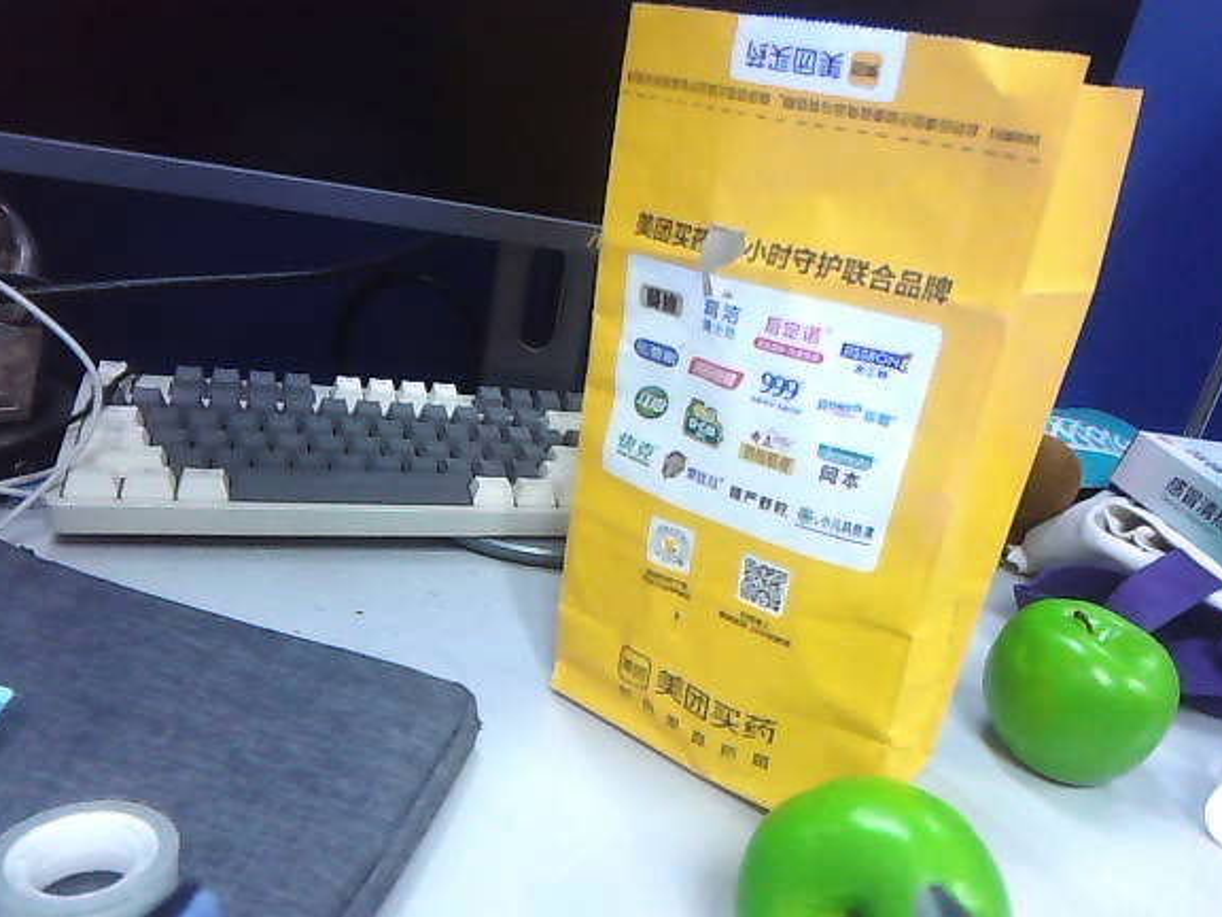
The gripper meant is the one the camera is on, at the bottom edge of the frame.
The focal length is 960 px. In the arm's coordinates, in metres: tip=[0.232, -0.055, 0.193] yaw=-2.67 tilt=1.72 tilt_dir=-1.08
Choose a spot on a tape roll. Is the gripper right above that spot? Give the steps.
Tape roll: at (75, 881)
Going straight down, the gripper lands: below the picture
Error right in the picture ≈ -0.132 m
Error up in the picture ≈ 0.135 m
Picture right, in the arm's axes = (cos(yaw), sin(yaw)) = (cos(-2.67), sin(-2.67)) = (-0.891, -0.454)
Picture up, in the arm's axes = (-sin(yaw), cos(yaw)) = (0.454, -0.891)
Move = error right × picture right + error up × picture up = -0.132 × (-0.891, -0.454) + 0.135 × (0.454, -0.891) = (0.179, -0.060) m
Target = tip + move = (0.232, -0.055) + (0.179, -0.060) = (0.411, -0.115) m
Distance to move = √(0.179² + (-0.060)²) = 0.189 m
Lined up (within 0.02 m)? 0.189 ≥ 0.02, so no
